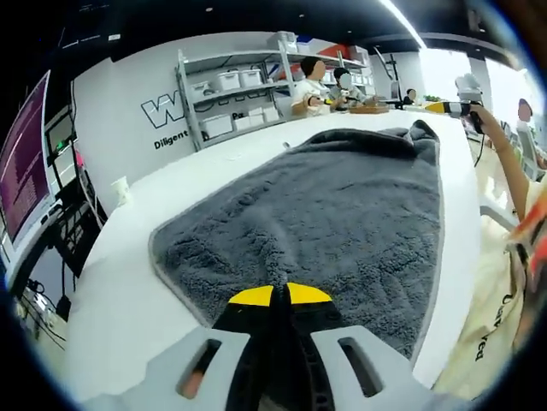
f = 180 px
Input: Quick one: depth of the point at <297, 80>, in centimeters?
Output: 270.7 centimeters.
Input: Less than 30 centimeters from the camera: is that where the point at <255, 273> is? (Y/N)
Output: Y.
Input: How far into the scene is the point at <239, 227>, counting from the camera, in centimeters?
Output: 18.7 centimeters.
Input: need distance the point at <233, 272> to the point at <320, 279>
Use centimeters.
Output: 7.0 centimeters.
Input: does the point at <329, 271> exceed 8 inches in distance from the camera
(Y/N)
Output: N.
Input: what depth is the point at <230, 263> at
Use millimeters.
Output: 148 millimeters.
